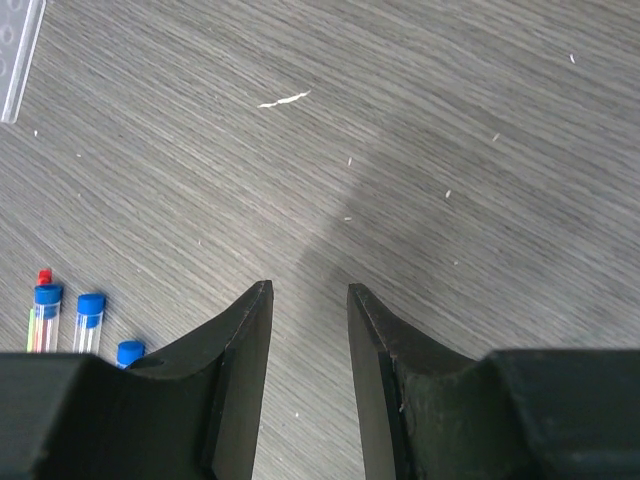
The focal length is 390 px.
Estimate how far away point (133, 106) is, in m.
0.20
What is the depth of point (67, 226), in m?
0.23
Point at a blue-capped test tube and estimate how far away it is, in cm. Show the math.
Location: (90, 302)
Endpoints: (76, 321), (101, 324)
Size in pixels = √((101 - 76)² + (324 - 321)²) = 25 px
Actual size ≈ 1.3 cm
Distance = focal length × actual size / size in pixels = 390 × 1.3 / 25 = 20.3 cm
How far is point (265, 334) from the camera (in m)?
0.13
